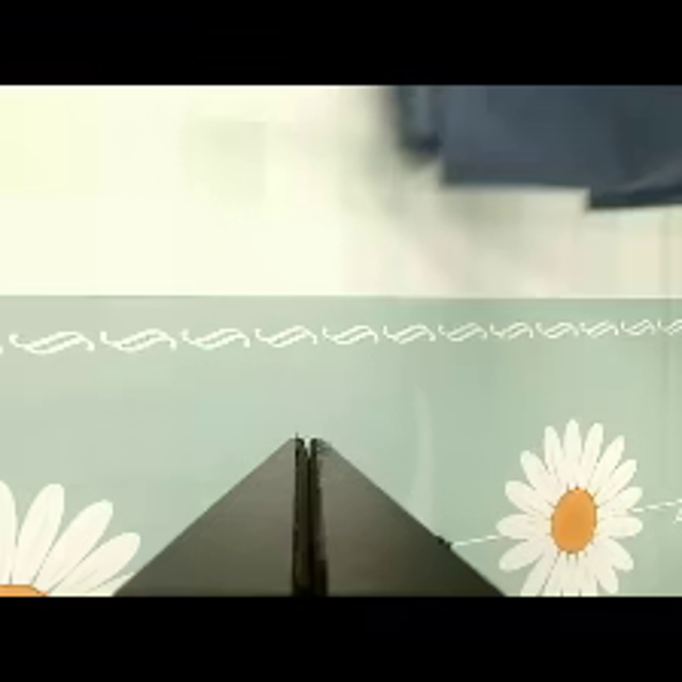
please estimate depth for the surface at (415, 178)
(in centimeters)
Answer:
37.1 cm
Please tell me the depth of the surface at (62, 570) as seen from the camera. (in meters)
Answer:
0.295 m
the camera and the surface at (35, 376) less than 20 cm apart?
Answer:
nope
